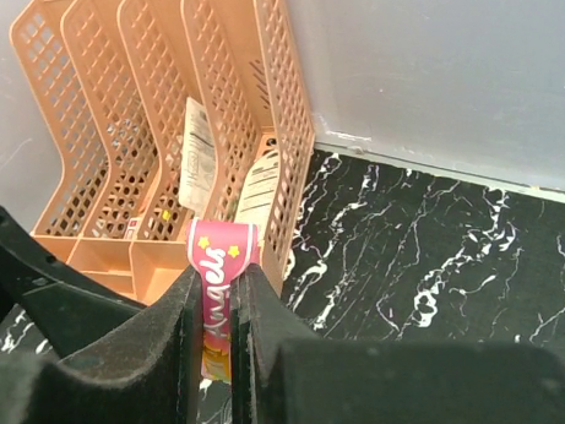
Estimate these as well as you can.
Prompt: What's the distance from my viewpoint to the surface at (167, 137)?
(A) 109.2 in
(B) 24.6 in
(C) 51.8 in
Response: B

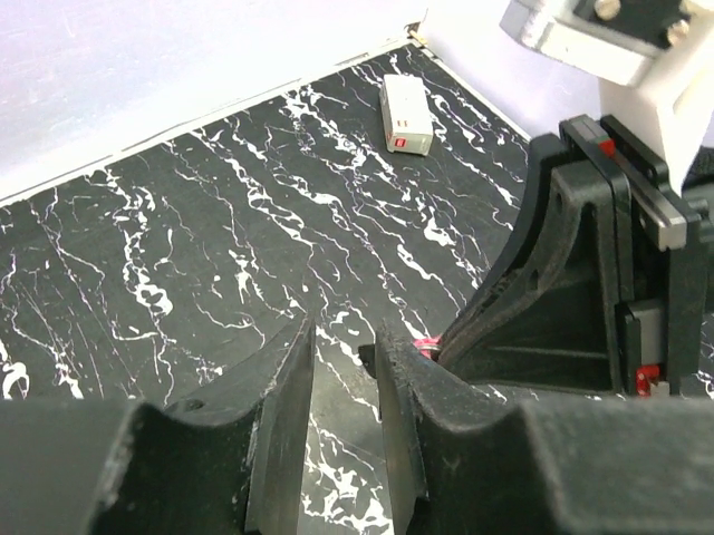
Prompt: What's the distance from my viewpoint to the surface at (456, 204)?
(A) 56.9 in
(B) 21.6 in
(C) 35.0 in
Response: B

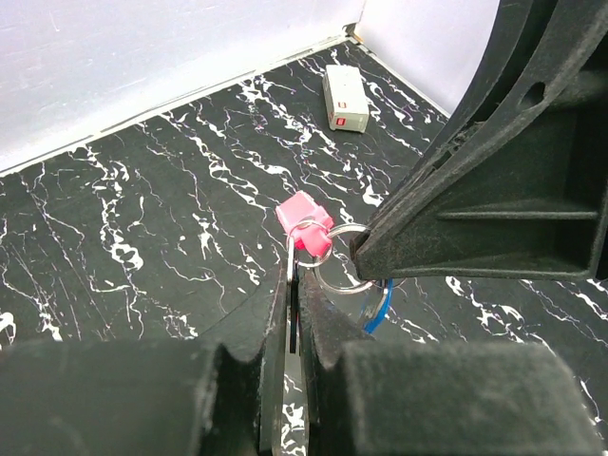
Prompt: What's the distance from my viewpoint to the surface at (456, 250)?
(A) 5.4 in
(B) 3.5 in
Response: A

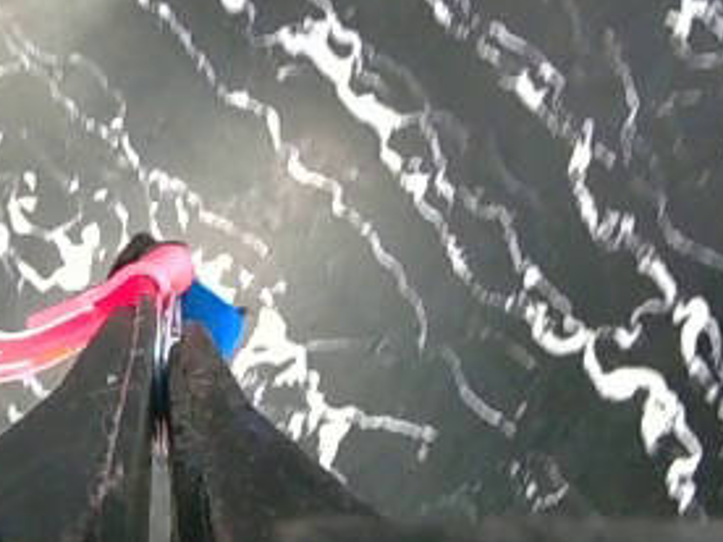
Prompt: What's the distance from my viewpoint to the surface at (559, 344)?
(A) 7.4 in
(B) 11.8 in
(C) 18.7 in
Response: C

